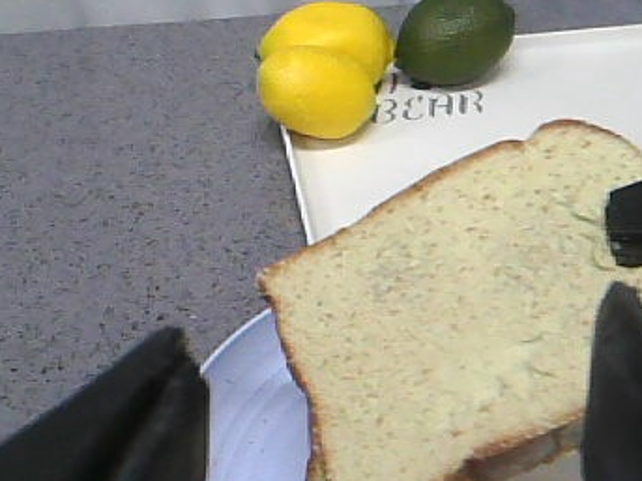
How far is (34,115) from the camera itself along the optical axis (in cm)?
62.6

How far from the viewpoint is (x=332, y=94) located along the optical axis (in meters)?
0.547

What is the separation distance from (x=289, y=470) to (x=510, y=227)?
147 mm

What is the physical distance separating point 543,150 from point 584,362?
86 millimetres

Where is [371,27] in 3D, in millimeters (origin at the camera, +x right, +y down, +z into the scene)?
(33, -139, 593)

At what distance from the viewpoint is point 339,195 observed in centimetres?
53.6

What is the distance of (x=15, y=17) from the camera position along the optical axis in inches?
28.17

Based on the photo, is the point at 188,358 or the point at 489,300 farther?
the point at 489,300

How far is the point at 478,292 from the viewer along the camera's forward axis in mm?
295

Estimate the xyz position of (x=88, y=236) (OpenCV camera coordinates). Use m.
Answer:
(-0.126, -0.003, 0.519)

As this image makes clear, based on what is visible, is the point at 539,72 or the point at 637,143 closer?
the point at 637,143

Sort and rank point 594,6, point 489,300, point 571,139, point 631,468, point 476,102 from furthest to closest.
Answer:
point 594,6 → point 476,102 → point 571,139 → point 489,300 → point 631,468

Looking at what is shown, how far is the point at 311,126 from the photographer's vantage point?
1.830 feet

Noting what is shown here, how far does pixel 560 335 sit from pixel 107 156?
0.375m

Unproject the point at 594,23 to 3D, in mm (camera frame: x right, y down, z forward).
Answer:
(220, -175, 718)

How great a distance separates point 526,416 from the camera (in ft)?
0.872

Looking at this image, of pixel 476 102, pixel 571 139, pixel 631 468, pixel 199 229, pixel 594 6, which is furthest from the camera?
pixel 594 6

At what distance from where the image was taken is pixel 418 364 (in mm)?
287

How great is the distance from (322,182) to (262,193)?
36 mm

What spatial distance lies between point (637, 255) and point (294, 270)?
0.383 feet

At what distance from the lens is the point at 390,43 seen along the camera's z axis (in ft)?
2.011

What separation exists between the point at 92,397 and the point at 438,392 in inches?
7.61
